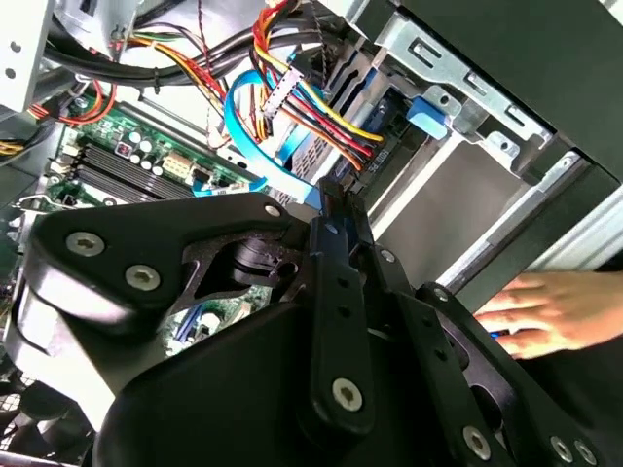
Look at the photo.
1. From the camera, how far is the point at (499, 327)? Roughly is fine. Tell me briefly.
It's about 42 cm away.
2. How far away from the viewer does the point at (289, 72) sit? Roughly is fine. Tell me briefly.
Roughly 14 cm.
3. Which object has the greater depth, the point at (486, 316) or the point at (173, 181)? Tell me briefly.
The point at (486, 316), it's more distant.
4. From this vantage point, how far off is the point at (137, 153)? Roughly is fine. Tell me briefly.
30 cm or so.
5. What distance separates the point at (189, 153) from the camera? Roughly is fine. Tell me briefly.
Estimated at 31 cm.
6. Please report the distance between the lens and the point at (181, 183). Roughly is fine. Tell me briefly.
Roughly 32 cm from the viewpoint.
